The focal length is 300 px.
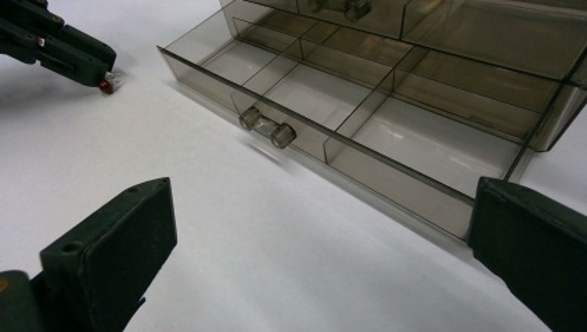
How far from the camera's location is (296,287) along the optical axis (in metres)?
0.124

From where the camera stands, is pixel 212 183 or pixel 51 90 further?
pixel 51 90

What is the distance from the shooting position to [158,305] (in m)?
0.128

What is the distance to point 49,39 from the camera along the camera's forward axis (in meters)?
0.218

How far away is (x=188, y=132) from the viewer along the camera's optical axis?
0.639 feet

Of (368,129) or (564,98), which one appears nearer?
(564,98)

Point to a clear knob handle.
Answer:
(267, 126)

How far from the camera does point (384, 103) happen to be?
0.180 m

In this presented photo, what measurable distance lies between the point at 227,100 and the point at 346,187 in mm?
93

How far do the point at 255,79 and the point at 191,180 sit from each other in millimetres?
78

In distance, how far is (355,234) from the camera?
5.26 inches

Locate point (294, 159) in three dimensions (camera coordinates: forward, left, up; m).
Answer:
(0.166, -0.001, 0.003)

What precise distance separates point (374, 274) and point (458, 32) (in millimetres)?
113

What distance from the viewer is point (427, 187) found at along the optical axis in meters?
0.113

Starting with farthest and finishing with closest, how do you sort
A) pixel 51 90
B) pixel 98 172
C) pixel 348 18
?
pixel 51 90 → pixel 98 172 → pixel 348 18

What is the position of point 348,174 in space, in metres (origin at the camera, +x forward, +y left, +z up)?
(0.151, -0.028, -0.005)

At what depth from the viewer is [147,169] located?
180 mm

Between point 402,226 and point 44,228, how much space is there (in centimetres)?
18.8
